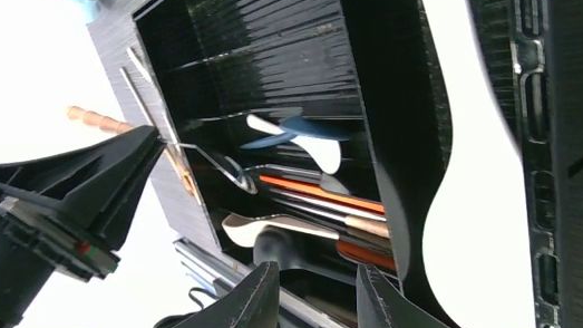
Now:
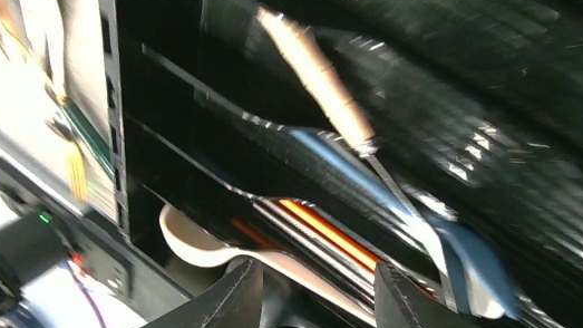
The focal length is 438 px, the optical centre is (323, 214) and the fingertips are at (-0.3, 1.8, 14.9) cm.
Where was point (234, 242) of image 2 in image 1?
[259, 219]
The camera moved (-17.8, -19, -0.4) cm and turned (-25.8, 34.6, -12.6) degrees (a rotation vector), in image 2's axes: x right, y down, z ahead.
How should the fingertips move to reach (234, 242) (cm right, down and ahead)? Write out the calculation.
Match in image 1: (259, 219)
Lens distortion: small
With the camera's turn undone = (259, 219) rotated by (25.8, -34.6, 12.6) degrees = (-95, -103)
Shift in y = -103 - 242 = -345 px
Pixels from centre = -103 - 214 = -317 px
Depth = (focal length * move down - pixels from centre * move ahead) / shift = (438 * (-19) - (-317) * (-0.4)) / (-345) = (-8322 - 126.8) / (-345) = -8448.8 / (-345) = 24.5 cm
Right of the camera = (x - centre x) * depth / focal length = (234 - 323) * 24.5 / 438 = -5.0 cm
Down from the camera = (y - centre y) * depth / focal length = (242 - 214) * 24.5 / 438 = 1.6 cm
Offset = (right, down, depth) - fingertips = (-5.0, 1.6, 24.5) - (-0.3, 1.8, 14.9) = (-4.7, -0.2, 9.6) cm
Would closing now pinch that exact spot? no
